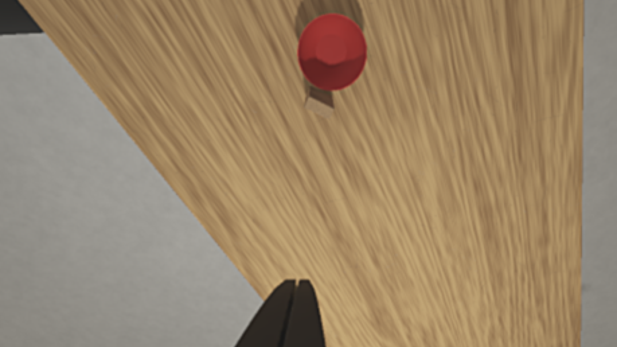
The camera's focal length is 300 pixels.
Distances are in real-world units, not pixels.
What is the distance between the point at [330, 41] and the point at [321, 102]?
approx. 4 inches

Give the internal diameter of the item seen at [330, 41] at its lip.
approx. 4 inches

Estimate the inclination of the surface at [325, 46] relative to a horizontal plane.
approx. 1 deg

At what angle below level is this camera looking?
approx. 64 deg

